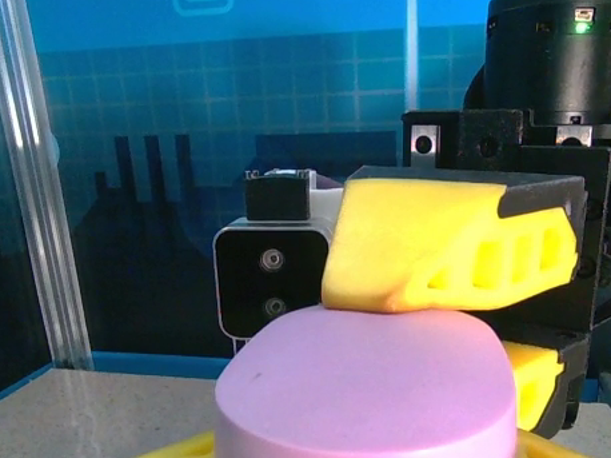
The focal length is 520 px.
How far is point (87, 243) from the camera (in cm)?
72.2
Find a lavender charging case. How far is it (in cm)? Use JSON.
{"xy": [367, 427], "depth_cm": 5.9}
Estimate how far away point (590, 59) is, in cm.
19.8
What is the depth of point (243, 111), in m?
0.632
